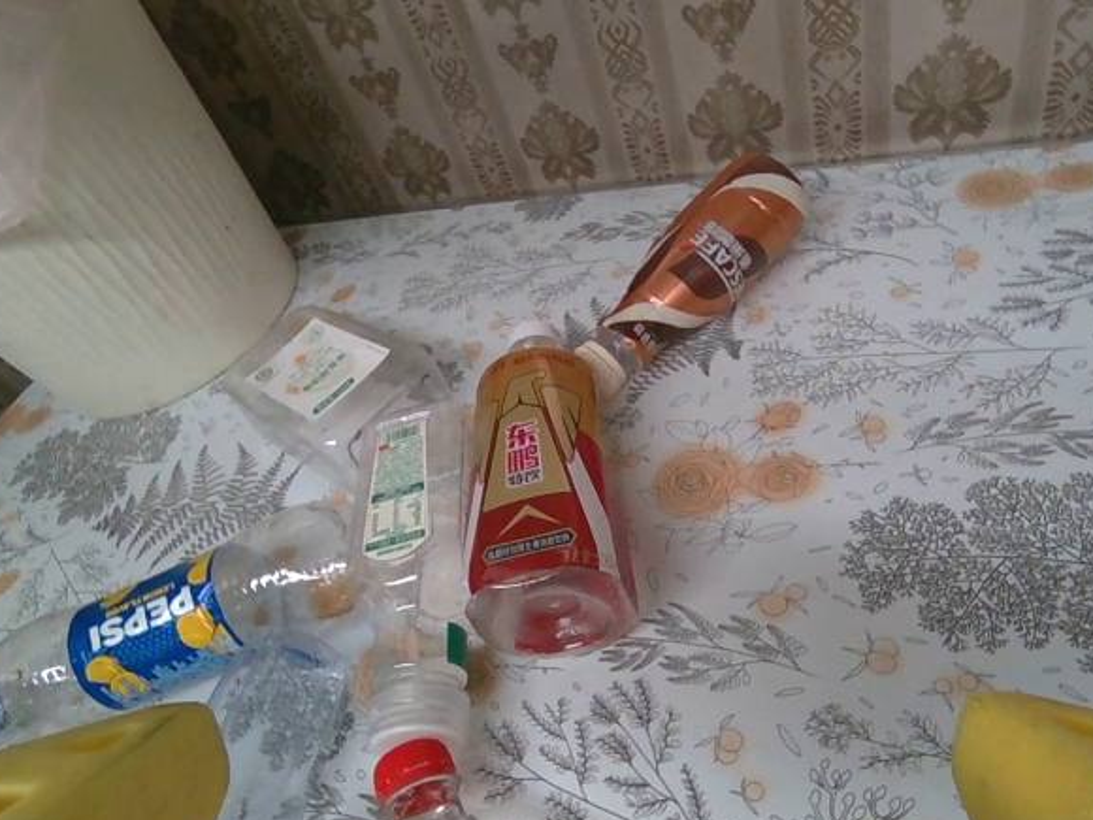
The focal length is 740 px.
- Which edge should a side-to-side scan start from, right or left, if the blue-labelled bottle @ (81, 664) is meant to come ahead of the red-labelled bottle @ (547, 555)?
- Left
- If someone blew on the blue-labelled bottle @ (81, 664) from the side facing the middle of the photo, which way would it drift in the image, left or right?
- Left
